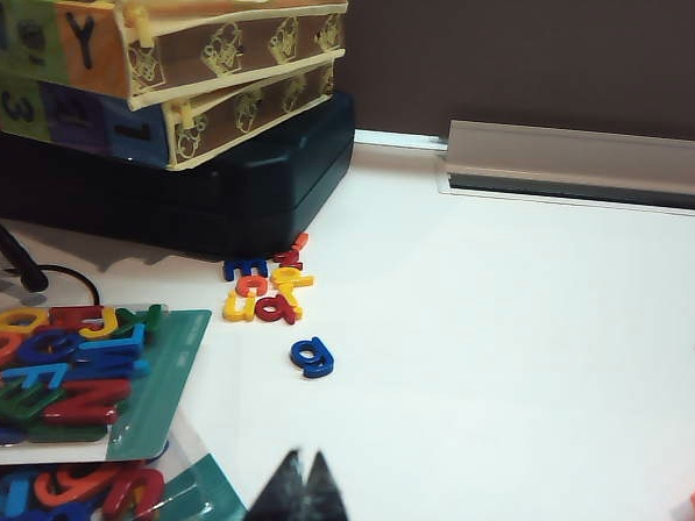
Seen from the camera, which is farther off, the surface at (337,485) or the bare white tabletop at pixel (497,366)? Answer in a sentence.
Of the pair the surface at (337,485) and the bare white tabletop at pixel (497,366), the one farther out is the bare white tabletop at pixel (497,366).

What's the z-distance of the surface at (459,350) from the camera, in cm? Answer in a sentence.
Looking through the camera, the surface at (459,350) is about 35.9 cm away.

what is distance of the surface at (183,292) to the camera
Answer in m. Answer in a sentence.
The z-distance from the camera to the surface at (183,292) is 0.400 m.

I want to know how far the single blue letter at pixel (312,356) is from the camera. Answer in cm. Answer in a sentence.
From where the picture was taken, the single blue letter at pixel (312,356) is about 34.4 cm away.

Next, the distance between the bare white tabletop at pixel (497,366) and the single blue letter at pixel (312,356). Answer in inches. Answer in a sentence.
The vector from the bare white tabletop at pixel (497,366) to the single blue letter at pixel (312,356) has a length of 4.8 in.

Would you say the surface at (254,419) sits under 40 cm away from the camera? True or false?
true

